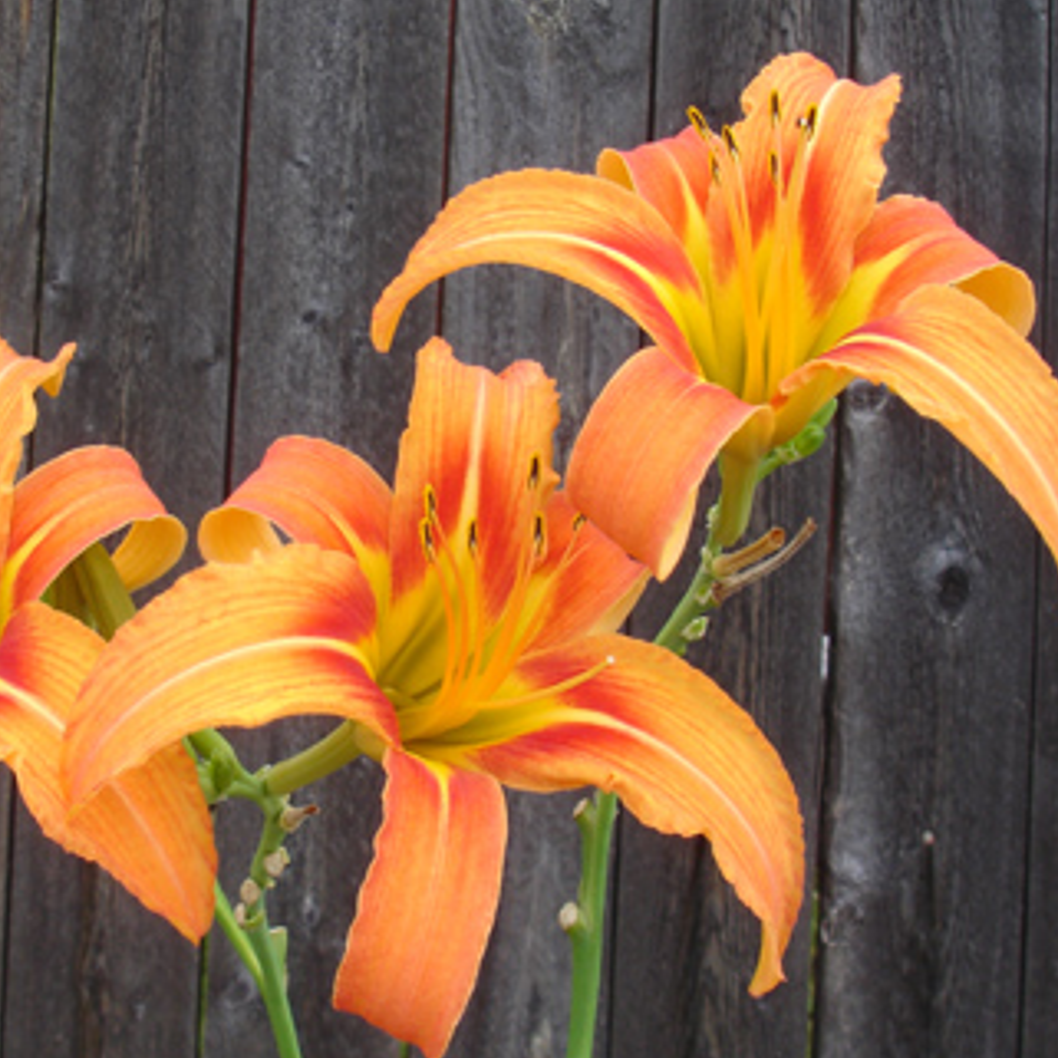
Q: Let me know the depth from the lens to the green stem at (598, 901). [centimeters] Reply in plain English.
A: The camera is separated from the green stem at (598, 901) by 42.3 centimetres.
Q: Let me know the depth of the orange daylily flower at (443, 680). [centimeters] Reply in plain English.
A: The camera is separated from the orange daylily flower at (443, 680) by 39.1 centimetres.
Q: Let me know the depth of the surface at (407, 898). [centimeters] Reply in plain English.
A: The camera is separated from the surface at (407, 898) by 35.7 centimetres.
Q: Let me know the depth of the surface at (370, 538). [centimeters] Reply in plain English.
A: The camera is separated from the surface at (370, 538) by 39.5 centimetres.
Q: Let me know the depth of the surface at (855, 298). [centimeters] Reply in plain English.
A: The camera is separated from the surface at (855, 298) by 40.3 centimetres.
